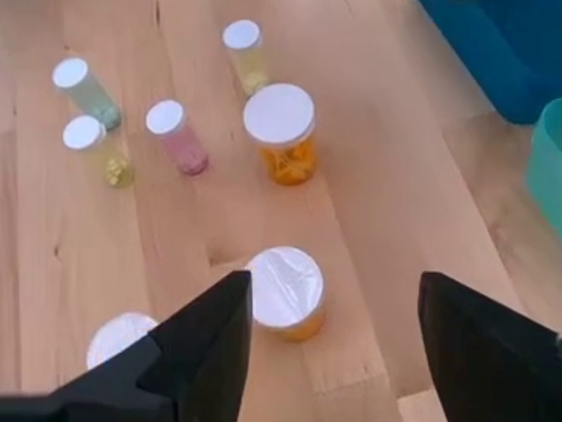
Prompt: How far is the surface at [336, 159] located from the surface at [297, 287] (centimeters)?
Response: 13.5

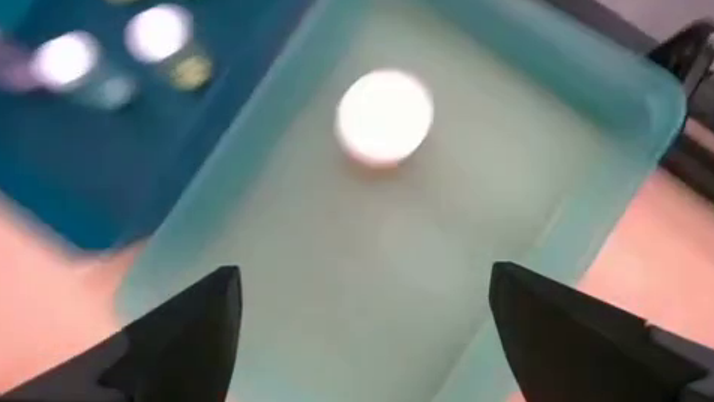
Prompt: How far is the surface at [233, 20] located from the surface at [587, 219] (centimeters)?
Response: 25.9

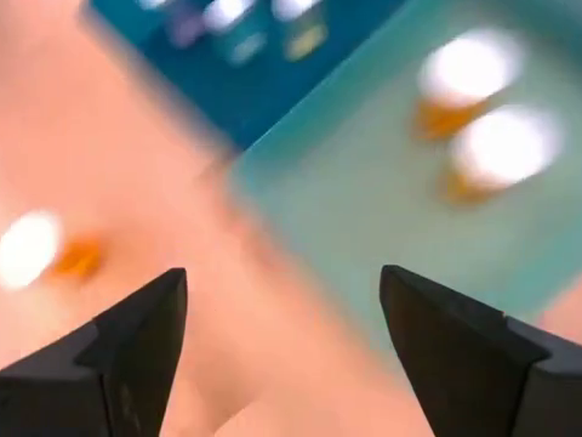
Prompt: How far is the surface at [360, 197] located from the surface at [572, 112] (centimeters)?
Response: 16.7

